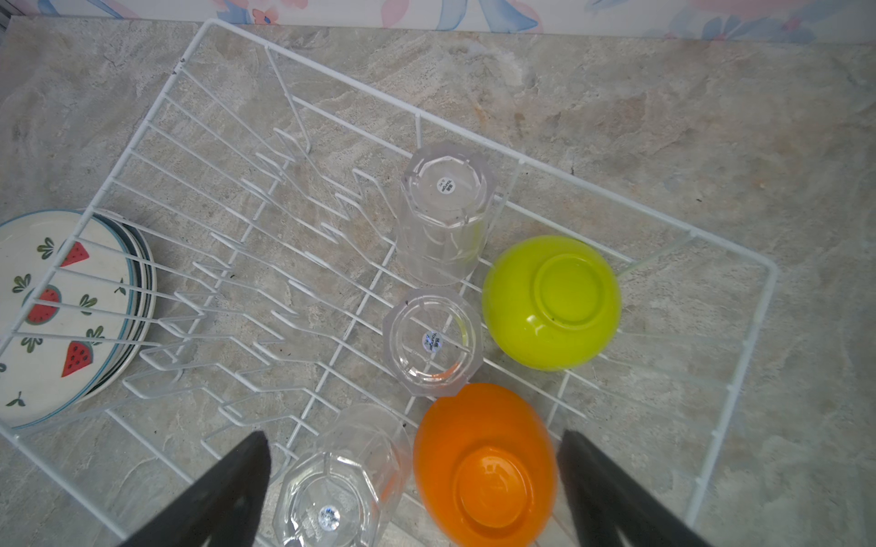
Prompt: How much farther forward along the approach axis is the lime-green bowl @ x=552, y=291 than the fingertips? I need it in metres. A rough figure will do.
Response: 0.13 m

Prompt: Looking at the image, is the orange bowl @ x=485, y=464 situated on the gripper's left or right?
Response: Right

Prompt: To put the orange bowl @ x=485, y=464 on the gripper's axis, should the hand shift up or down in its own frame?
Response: Down

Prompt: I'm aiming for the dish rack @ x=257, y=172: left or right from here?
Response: Left

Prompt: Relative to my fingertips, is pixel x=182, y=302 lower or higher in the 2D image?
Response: Higher

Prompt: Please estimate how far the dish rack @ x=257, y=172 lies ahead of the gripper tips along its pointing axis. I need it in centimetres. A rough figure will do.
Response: 32 cm

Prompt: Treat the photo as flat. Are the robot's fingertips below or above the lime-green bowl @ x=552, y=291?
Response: Below

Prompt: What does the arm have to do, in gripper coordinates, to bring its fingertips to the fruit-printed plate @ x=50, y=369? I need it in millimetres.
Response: 362 mm left, then 130 mm down, then 176 mm forward

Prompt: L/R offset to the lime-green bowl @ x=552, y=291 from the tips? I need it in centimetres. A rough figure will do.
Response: 10 cm right

